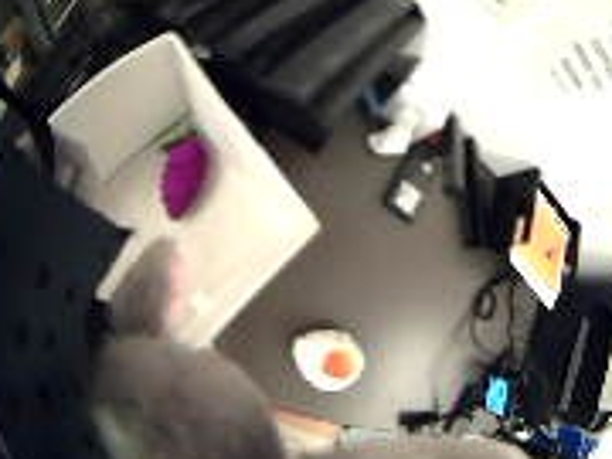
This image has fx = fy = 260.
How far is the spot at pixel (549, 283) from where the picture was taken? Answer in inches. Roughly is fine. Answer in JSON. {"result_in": 20}
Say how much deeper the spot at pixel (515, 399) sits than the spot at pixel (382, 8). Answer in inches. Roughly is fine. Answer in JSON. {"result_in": 5}
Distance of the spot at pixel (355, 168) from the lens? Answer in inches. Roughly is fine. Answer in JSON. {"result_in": 20}
